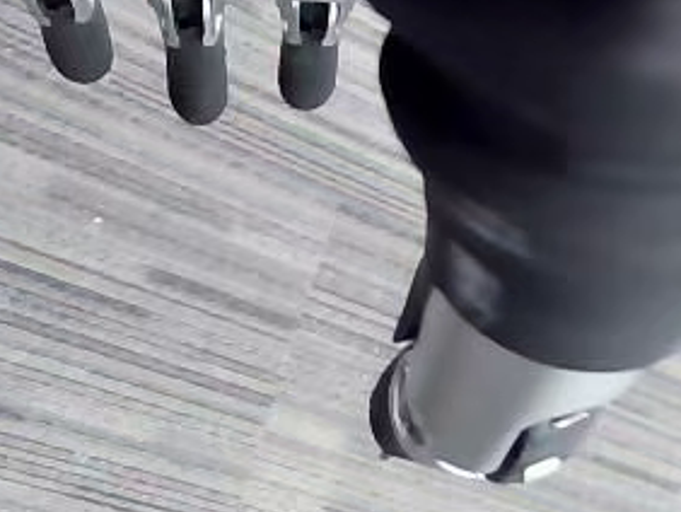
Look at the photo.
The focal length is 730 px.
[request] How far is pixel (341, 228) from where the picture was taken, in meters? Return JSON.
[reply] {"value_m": 0.669}
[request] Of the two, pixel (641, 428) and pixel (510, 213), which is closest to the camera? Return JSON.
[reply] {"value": "pixel (510, 213)"}
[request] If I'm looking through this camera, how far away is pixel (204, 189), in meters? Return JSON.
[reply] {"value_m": 0.613}
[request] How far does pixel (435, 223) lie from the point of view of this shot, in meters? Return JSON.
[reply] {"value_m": 0.079}
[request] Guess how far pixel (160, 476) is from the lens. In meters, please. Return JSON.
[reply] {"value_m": 0.603}
